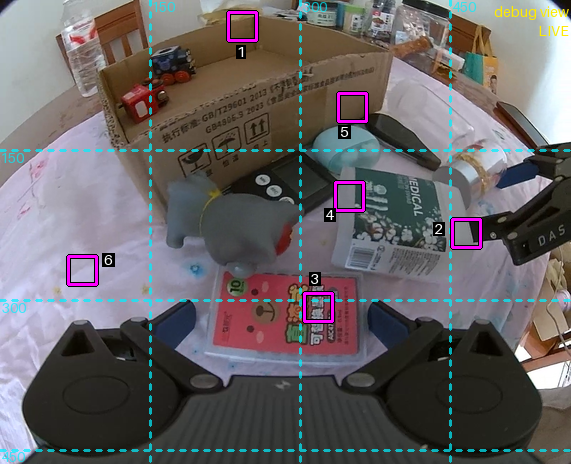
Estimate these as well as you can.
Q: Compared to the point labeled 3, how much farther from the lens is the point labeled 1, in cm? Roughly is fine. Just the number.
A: 16
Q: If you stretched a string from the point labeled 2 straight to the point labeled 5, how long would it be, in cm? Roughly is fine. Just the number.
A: 15
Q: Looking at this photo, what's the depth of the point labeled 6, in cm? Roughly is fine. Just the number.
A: 16
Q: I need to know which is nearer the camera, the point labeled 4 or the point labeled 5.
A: point labeled 4
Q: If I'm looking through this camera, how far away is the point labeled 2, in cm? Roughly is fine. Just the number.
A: 13
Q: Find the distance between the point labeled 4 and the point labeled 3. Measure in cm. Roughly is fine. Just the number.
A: 6
